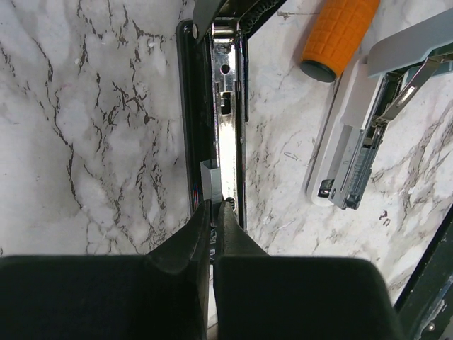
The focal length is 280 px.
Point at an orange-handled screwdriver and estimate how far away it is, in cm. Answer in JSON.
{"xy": [342, 25], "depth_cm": 14.0}
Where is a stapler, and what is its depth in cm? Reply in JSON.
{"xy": [381, 81], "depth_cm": 15.7}
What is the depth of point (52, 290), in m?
0.03
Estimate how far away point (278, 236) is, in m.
0.22
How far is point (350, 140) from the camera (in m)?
0.18
